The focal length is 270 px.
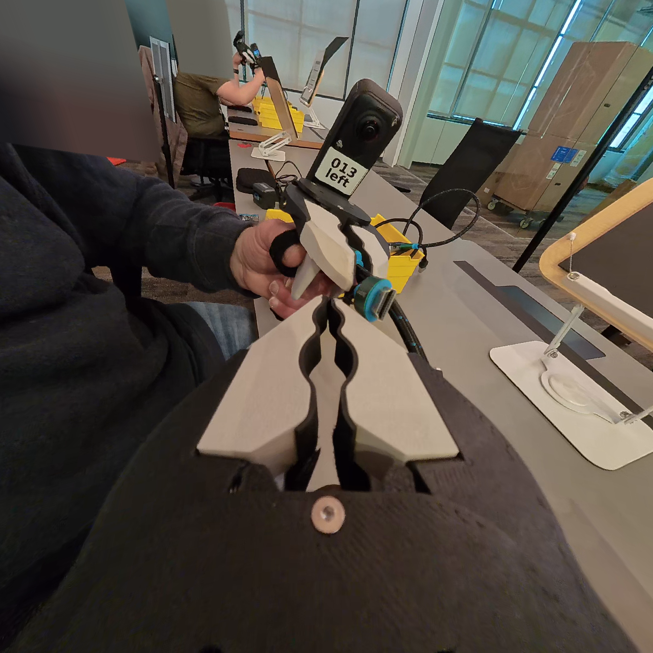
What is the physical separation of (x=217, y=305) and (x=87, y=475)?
32.9 centimetres

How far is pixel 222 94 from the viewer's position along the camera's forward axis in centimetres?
168.1

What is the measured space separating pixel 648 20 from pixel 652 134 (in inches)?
52.29

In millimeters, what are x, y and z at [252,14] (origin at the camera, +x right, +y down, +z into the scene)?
(-956, -4039, 3542)

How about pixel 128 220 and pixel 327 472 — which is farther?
pixel 128 220

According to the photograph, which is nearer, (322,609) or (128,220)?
(322,609)

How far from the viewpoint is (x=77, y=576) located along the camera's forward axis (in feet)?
0.15

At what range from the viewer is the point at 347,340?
10.1 cm

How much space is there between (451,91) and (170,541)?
6233 mm

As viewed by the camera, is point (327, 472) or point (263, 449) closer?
point (263, 449)

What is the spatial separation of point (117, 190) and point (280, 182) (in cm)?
88.0

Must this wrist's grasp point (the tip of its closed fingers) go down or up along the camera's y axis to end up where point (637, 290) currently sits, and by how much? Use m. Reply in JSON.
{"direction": "up", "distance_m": 0.031}

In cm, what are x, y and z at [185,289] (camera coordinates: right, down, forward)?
(-82.0, -21.6, 159.0)

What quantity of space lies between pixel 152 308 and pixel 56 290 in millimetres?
165

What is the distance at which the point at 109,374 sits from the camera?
0.23m

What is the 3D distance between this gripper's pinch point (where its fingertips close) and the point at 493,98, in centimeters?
661.4

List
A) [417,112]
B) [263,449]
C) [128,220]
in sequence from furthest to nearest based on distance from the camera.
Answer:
[417,112] > [128,220] > [263,449]

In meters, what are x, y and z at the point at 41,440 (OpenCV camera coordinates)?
(-0.182, 0.073, 0.175)

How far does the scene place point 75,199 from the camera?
295 millimetres

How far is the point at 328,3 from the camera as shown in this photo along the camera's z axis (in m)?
3.67

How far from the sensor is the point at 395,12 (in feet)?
12.79

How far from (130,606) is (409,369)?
78mm

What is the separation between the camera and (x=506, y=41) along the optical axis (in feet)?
13.76

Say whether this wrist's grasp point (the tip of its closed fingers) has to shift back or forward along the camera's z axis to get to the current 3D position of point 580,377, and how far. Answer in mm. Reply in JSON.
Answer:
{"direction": "forward", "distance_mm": 346}

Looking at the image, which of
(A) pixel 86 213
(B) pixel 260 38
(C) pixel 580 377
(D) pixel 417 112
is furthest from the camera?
(D) pixel 417 112

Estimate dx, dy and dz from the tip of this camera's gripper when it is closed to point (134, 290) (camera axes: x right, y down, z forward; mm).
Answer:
(-383, -57, 395)

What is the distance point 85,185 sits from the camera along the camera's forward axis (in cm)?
29.7
